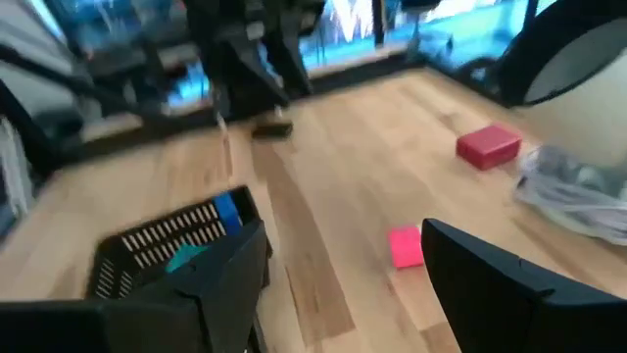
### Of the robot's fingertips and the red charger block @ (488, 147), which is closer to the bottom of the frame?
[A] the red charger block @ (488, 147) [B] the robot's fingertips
B

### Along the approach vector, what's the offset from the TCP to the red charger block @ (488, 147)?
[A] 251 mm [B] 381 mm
A

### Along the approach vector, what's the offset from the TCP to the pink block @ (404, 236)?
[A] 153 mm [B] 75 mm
A

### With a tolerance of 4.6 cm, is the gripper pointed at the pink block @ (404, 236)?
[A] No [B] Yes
A

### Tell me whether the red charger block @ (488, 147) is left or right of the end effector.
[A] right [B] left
A

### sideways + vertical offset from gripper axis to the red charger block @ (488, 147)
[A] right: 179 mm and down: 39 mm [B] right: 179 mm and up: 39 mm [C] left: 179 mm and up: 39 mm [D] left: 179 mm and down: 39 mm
A

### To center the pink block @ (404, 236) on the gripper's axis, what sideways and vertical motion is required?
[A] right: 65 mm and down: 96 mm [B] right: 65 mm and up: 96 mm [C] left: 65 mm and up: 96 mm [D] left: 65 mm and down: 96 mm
A

